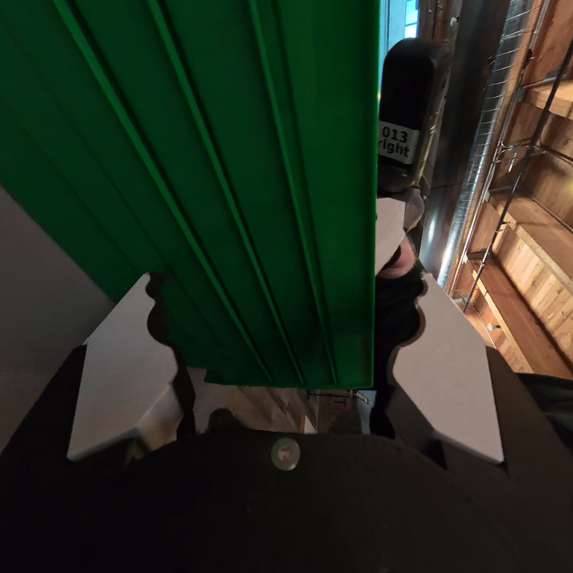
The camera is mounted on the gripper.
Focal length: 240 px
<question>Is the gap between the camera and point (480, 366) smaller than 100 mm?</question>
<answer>Yes.</answer>
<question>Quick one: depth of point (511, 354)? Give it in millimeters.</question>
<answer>3902 mm.</answer>
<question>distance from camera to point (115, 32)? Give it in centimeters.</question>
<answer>7.9 cm.</answer>
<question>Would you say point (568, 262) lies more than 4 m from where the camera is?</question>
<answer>No.</answer>
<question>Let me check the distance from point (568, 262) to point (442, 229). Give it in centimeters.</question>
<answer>205.4 cm.</answer>
